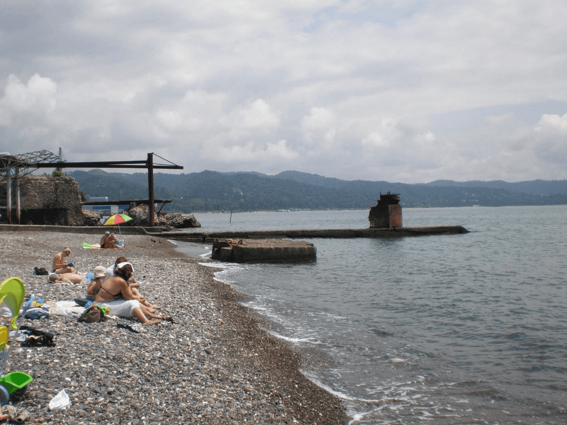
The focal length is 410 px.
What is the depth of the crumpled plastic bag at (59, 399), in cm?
437.1
